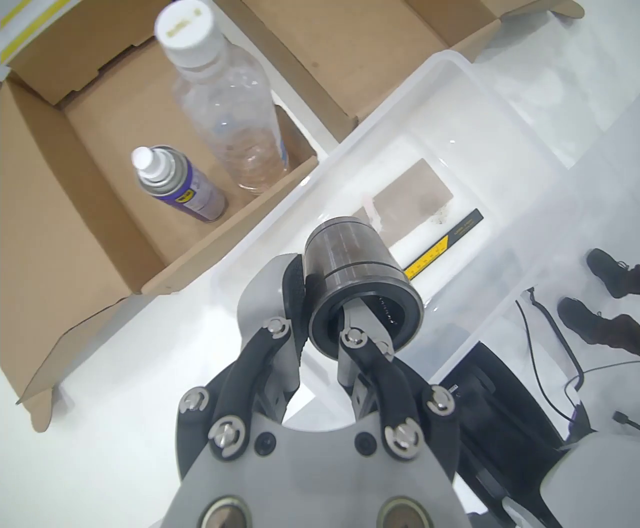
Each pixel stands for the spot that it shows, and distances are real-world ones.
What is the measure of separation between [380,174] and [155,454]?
17.45 inches

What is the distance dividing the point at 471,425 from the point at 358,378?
85.3 centimetres

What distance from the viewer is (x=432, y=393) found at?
0.245 feet

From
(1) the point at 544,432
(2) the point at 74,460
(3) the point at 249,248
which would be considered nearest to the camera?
(3) the point at 249,248

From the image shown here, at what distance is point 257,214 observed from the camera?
0.232 m

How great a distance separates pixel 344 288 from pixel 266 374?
1.92 inches

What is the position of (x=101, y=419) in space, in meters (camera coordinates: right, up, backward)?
(-0.270, -0.181, -0.279)

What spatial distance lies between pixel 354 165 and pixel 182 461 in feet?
0.994

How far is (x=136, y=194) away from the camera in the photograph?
0.281 metres

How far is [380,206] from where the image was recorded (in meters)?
0.288

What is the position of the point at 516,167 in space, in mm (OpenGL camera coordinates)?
(256, 138, -292)

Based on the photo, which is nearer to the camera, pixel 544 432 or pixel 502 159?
pixel 502 159

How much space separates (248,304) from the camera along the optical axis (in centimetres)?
11.0

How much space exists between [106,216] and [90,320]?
0.397ft

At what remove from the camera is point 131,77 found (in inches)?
11.09

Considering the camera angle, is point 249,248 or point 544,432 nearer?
point 249,248

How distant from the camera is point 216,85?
13.3 centimetres

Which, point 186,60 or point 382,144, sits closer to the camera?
point 186,60

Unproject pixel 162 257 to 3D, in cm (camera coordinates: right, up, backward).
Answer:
(-18.4, 2.1, -28.1)

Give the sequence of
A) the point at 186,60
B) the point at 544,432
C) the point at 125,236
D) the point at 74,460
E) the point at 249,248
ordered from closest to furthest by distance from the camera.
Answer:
the point at 186,60 < the point at 249,248 < the point at 125,236 < the point at 74,460 < the point at 544,432

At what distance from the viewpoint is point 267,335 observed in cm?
9.2

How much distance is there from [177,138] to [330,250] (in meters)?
0.279

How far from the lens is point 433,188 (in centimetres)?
28.9
